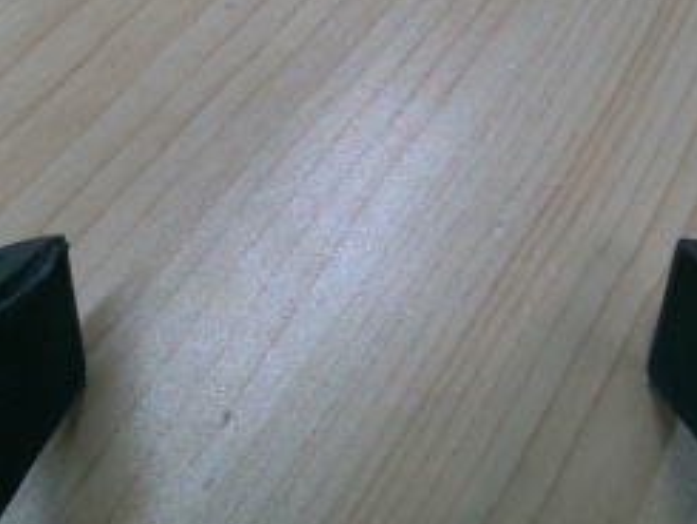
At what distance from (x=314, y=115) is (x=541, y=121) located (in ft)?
0.147

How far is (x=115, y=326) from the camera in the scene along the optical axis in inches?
4.02

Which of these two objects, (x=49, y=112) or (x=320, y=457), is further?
(x=49, y=112)

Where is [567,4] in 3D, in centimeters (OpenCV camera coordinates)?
(4.7, -5.6, 13.6)

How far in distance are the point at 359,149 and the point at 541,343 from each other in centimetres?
4.8

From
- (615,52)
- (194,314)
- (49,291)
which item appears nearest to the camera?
(49,291)

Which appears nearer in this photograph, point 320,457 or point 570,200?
point 320,457

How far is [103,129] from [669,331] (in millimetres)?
103

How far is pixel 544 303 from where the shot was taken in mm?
108

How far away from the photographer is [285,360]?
0.333 ft

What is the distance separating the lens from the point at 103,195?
0.112 meters

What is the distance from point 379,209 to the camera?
0.372ft

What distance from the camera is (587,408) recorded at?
0.331ft

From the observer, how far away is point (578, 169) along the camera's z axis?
11.9 centimetres

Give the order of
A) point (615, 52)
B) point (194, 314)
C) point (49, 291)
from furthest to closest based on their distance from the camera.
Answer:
point (615, 52)
point (194, 314)
point (49, 291)

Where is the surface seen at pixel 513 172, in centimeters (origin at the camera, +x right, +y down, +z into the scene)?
(3.1, -1.7, 11.8)

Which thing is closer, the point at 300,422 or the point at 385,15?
the point at 300,422

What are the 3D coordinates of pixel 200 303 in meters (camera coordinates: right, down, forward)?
(-0.025, 0.007, 0.105)

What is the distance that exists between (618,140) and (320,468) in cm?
8.4

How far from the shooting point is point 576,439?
3.89 inches

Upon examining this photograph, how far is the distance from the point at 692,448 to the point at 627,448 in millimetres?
11

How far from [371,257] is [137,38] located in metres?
0.068

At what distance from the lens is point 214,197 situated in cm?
11.3
